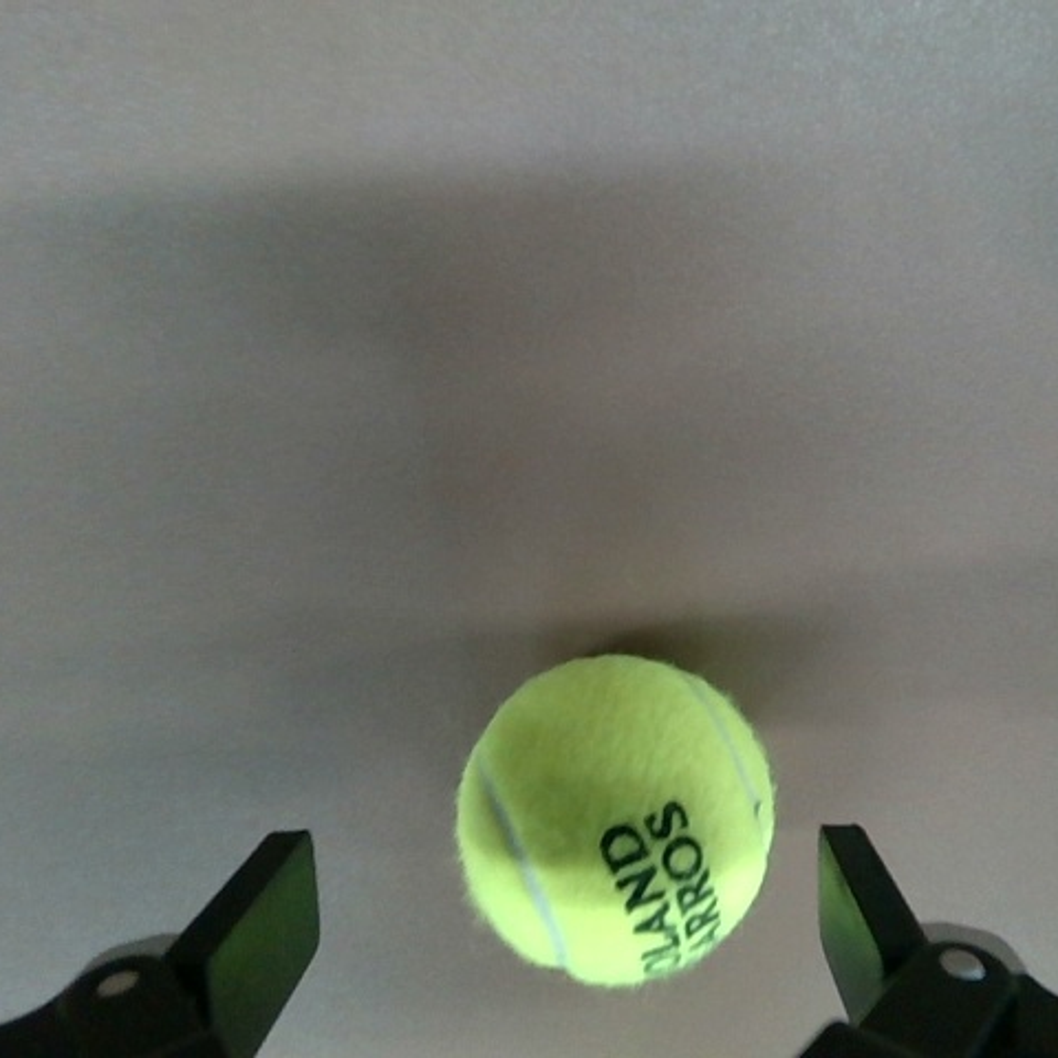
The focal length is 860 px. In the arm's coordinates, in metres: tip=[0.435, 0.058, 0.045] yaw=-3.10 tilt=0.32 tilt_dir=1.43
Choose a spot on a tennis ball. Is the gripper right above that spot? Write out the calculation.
Tennis ball: at (616, 814)
Going straight down, the gripper lands at: (568, 842)
Gap right in the picture ≈ 0.009 m
Gap up in the picture ≈ 0.009 m
Picture right, in the arm's axes = (cos(yaw), sin(yaw)) = (cos(-3.10), sin(-3.10)) = (-0.999, -0.042)
Picture up, in the arm's axes = (-sin(yaw), cos(yaw)) = (0.042, -0.999)
Move = gap right * picture right + gap up * picture up = 0.009 * (-0.999, -0.042) + 0.009 * (0.042, -0.999) = (-0.009, -0.009) m
Goal = tip + move = (0.435, 0.058) + (-0.009, -0.009) = (0.426, 0.049) m
Distance to move = sqrt((-0.009)^2 + (-0.009)^2) = 0.013 m
Lined up (within 0.02 m)? 0.013 < 0.02, so yes
